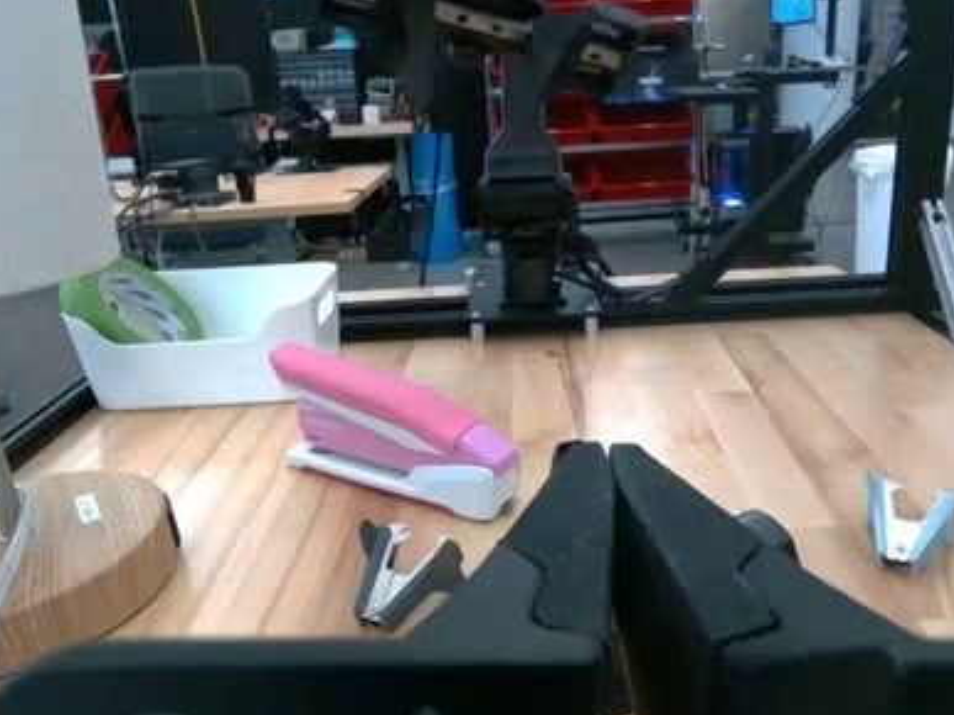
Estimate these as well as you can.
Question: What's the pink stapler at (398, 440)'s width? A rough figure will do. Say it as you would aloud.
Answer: seven centimetres

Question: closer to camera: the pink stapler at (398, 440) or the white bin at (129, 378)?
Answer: the pink stapler

